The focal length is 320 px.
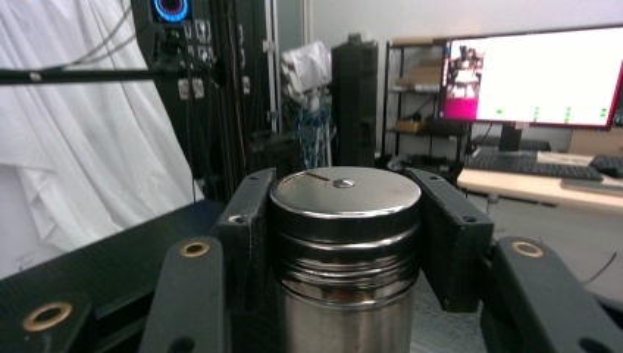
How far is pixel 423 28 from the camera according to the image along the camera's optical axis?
8.942 ft

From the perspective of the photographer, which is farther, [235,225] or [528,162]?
[528,162]

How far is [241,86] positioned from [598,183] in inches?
52.15

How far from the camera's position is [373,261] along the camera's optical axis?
0.249 ft

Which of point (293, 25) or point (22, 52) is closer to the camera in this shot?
point (22, 52)

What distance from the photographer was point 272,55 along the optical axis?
97.42 inches

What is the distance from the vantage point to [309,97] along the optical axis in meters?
2.507

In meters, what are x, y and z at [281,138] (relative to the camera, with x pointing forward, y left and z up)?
(2.106, 0.197, 0.240)

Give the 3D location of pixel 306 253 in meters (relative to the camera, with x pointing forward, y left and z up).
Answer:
(0.077, 0.001, -0.019)

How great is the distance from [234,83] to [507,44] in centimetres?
109.6

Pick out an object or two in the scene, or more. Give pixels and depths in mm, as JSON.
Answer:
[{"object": "can", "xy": [346, 243], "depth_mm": 75}]

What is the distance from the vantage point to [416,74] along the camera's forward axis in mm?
2832

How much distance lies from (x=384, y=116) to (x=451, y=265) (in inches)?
124.50

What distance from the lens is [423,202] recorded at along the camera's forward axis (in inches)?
3.49

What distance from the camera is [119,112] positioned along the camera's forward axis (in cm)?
161.7

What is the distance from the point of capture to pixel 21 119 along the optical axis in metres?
1.305

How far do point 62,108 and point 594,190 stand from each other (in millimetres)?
2099
